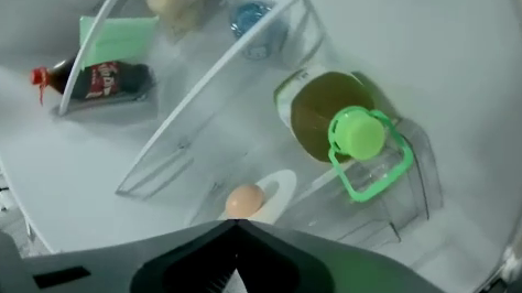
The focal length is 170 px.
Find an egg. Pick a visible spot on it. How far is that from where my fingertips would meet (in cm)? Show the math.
Where the fingertips would meet: at (227, 222), depth ≈ 10.7 cm
Egg: at (245, 199), depth ≈ 21.3 cm
Ahead = object depth − fingertip depth = 21.3 − 10.7 = 10.6 cm
Right of the fingertips ≈ 1.7 cm
Down from the fingertips ≈ 2.1 cm
Straight-line distance = √(ahead² + right² + down²) = √(10.6² + 1.7² + 2.1²) = 10.9 cm
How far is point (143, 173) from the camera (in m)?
0.33
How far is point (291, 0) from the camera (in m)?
0.13
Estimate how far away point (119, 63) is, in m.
0.32
